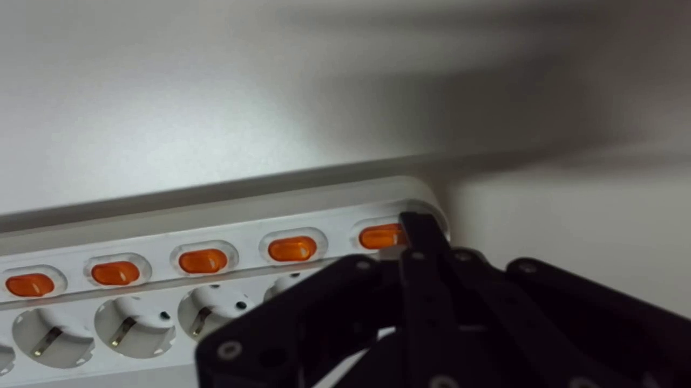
Q1. Length of the straight line joining the white power strip at pixel x=215, y=217 and the surface at x=99, y=139? Roughly is fine. Write numbers in words.
A1. seven centimetres

Q2. Of the surface at x=89, y=164 and the surface at x=664, y=237, which lies nearer to the camera?
A2. the surface at x=89, y=164

Q3. Camera distance of the white power strip at pixel x=215, y=217? Roughly is fine. Write numbers in words.
A3. eighteen centimetres

Q4. Say which is nearer to the lens: the surface at x=99, y=139 or the surface at x=604, y=240.
A4. the surface at x=99, y=139

Q5. Compute the depth of the surface at x=575, y=354 in camera coordinates. Roughly is fine. Write numbers in words.
A5. eight centimetres

Q6. Find the depth of the surface at x=445, y=98. Roughly is fine. Write numbers in words.
A6. nineteen centimetres

Q7. I need the actual distance from the surface at x=664, y=237 to the surface at x=89, y=164, not the on-screen one. Roughly is fine. Write numbers in words.
A7. thirty-one centimetres

